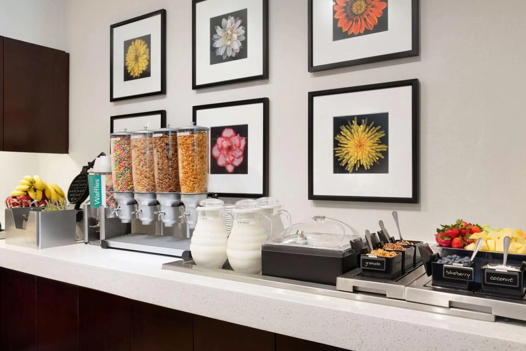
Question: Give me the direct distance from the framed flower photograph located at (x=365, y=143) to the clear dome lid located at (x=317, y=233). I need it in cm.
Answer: approx. 49.6 centimetres

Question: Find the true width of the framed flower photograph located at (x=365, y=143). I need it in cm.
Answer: approx. 48.3 centimetres

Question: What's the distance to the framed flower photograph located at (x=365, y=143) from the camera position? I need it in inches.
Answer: approx. 102.0 inches

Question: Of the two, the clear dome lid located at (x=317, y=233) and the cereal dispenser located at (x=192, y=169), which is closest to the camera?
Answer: the clear dome lid

